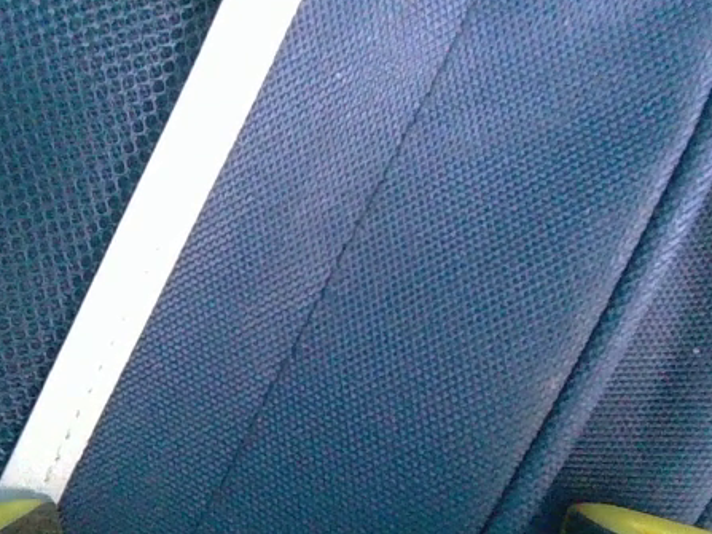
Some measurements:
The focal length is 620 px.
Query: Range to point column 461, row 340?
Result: Approximately 9.3cm
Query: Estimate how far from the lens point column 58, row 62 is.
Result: Approximately 8.7cm
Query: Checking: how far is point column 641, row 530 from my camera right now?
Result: Approximately 8.0cm
